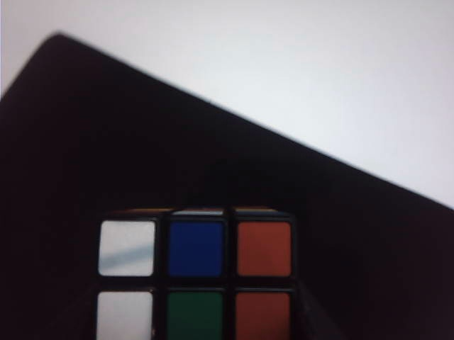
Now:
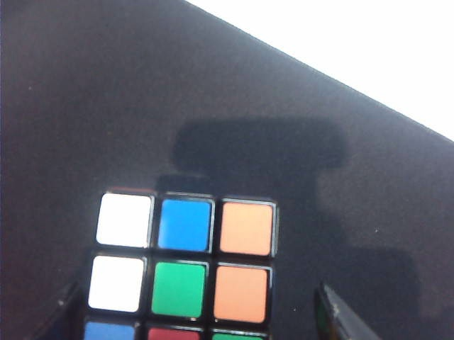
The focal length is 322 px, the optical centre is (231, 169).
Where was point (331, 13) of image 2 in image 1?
[266, 88]
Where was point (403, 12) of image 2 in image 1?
[314, 85]
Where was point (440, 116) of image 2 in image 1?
[342, 153]
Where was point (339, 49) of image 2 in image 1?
[272, 112]
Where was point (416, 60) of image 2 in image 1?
[324, 116]
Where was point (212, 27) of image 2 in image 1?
[186, 102]
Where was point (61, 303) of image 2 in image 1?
on the gripper
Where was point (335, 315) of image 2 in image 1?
on the gripper
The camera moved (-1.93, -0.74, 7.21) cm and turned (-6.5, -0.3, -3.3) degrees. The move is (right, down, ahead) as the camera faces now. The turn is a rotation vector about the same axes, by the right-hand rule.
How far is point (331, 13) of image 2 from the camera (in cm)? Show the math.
In image 1: (266, 88)
Lens distortion: small
Corrected for the turn = (266, 88) rotated by (6.5, 0.3, 3.3) degrees = (275, 50)
Disparity in x = 275 - 331 = -56 px
Pixels from centre = 275 - 231 = 44 px
Depth = (focal length · move right - pixels from centre · move ahead) / disparity = (322 · (-1.93) - 44 · 7.21) / (-56) = (-621.46 - 317.24) / (-56) = -938.7 / (-56) = 16.8 cm
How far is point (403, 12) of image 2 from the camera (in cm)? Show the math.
In image 1: (314, 85)
Lens distortion: small
Corrected for the turn = (314, 85) rotated by (6.5, 0.3, 3.3) degrees = (325, 50)
Disparity in x = 325 - 403 = -78 px
Pixels from centre = 325 - 231 = 94 px
Depth = (focal length · move right - pixels from centre · move ahead) / disparity = (322 · (-1.93) - 94 · 7.21) / (-78) = (-621.46 - 677.74) / (-78) = -1299.2 / (-78) = 16.7 cm
